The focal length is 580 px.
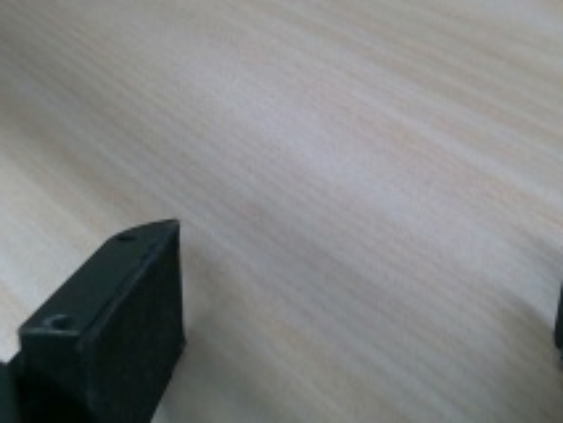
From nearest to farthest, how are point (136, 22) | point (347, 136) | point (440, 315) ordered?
point (440, 315)
point (347, 136)
point (136, 22)

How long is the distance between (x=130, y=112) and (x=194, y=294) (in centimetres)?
4.9

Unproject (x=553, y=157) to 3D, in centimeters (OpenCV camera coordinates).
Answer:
(5.9, -1.2, 12.2)

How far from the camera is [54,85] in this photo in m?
0.140

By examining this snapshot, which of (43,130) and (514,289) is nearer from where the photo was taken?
(514,289)

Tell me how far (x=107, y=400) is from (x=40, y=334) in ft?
0.036

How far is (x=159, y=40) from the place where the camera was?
14.6cm

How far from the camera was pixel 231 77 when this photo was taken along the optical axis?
0.138m

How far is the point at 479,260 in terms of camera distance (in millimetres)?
110

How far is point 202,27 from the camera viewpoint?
14.8 cm

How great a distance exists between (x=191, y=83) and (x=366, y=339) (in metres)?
0.073

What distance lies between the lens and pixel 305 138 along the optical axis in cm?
12.8

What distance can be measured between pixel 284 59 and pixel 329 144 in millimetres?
28

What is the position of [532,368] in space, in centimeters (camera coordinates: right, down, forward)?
(4.5, 2.8, 9.9)

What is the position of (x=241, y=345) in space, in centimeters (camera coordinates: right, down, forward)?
(-0.7, 2.4, 10.5)

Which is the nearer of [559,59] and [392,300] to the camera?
[392,300]

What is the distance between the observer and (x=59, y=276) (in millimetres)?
113

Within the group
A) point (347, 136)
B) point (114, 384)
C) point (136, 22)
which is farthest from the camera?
point (136, 22)

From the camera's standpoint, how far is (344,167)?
4.85 inches

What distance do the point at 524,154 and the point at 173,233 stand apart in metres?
0.079

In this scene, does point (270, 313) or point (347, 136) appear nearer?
point (270, 313)

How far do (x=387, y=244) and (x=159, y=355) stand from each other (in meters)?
0.051

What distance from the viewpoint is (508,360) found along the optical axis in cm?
10.0
